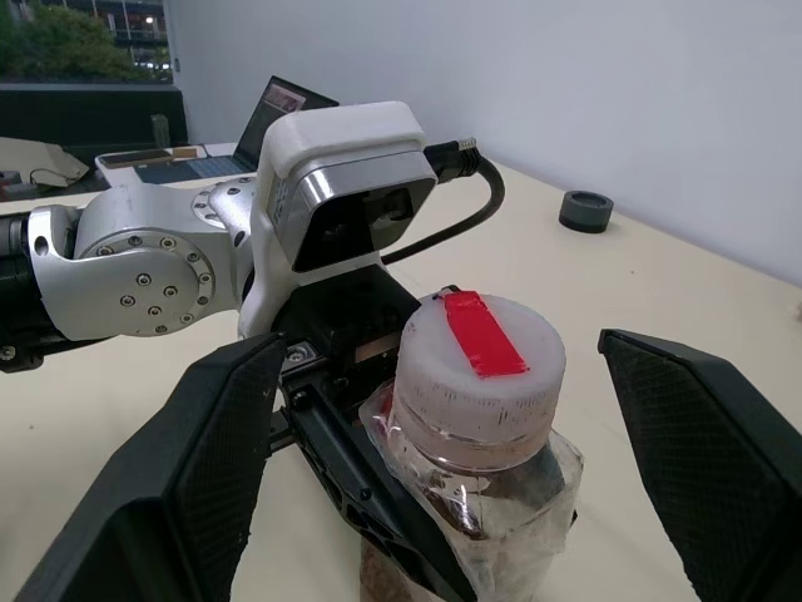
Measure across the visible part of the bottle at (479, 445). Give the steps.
Real size: about 4.4 cm
Opposite edges: (413, 493), (560, 389)
Apparent size = sqrt((560 - 413)^2 + (493 - 389)^2) = 180 px
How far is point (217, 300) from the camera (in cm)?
24.0
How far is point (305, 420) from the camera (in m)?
0.159
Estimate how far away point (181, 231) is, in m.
0.211
